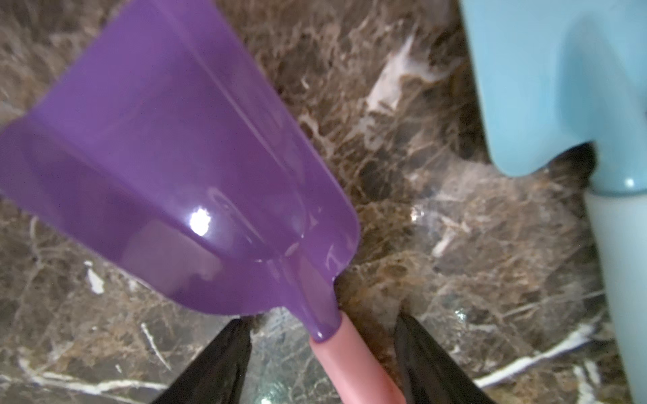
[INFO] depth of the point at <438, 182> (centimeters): 8
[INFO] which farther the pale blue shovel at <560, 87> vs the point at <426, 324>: point at <426, 324>
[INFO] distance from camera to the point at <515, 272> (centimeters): 9
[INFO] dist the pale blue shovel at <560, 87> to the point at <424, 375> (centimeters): 8
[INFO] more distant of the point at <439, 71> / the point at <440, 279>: point at <440, 279>
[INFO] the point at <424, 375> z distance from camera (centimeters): 7
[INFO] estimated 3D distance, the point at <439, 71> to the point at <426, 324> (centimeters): 9
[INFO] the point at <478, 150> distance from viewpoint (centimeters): 7
